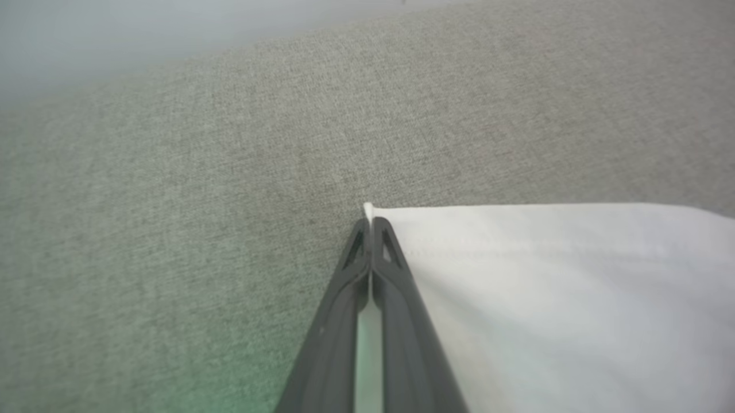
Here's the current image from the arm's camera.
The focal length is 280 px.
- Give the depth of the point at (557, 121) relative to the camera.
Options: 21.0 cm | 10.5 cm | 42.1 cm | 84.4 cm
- 10.5 cm
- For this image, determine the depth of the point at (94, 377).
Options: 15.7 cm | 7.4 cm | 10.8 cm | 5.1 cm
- 7.4 cm
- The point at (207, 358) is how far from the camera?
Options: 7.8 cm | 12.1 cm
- 7.8 cm
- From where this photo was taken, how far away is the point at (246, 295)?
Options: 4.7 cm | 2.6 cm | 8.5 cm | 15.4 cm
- 8.5 cm
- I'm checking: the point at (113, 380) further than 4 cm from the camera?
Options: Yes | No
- Yes
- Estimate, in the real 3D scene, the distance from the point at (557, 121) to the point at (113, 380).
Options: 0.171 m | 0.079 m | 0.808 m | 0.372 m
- 0.171 m
